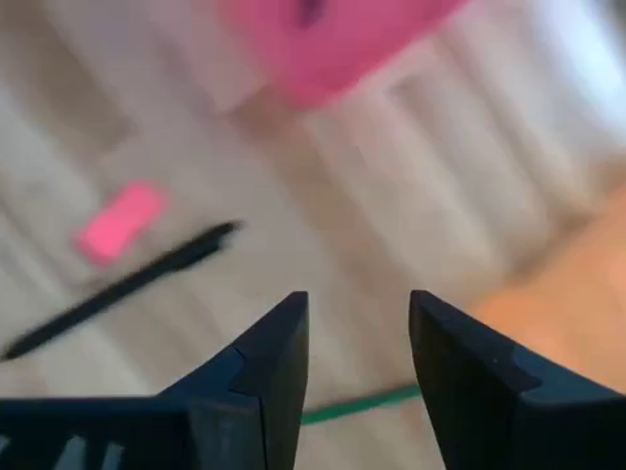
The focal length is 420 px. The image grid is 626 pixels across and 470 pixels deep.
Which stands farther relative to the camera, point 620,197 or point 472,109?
point 620,197

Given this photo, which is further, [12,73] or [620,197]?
[620,197]

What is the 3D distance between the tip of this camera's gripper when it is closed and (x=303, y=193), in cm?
15.4

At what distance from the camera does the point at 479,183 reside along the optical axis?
0.903 feet

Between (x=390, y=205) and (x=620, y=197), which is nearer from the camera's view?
(x=390, y=205)

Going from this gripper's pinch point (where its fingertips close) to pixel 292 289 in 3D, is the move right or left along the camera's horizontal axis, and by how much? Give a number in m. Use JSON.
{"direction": "left", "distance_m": 0.025}

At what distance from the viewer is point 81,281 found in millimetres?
235

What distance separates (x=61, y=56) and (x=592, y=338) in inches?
15.00

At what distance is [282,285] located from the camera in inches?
10.04

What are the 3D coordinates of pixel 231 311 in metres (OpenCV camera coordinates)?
(-0.048, 0.045, 0.250)

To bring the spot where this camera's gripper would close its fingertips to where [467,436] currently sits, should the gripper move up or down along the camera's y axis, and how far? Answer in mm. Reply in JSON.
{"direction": "down", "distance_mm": 17}

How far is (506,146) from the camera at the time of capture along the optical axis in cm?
27.7

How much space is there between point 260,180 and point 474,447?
0.656ft

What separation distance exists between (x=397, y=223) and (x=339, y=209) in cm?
3.8

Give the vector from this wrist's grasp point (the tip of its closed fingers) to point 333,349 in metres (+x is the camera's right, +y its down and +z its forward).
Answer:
(-0.001, 0.052, 0.154)

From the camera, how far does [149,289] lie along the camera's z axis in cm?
24.1

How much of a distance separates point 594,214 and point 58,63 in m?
0.35

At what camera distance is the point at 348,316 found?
263 millimetres

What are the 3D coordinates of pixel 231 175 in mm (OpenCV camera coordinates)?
(-47, -34, 247)

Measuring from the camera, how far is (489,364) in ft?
0.22

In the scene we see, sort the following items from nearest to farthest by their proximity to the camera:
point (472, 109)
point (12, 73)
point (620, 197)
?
point (12, 73), point (472, 109), point (620, 197)

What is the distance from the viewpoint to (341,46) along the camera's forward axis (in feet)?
0.84

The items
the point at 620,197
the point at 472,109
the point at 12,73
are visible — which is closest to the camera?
the point at 12,73

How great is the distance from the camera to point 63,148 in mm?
230

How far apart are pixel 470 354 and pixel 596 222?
28.2cm

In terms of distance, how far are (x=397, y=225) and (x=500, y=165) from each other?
82 millimetres

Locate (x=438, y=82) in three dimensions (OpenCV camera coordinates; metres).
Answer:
(0.080, -0.096, 0.267)
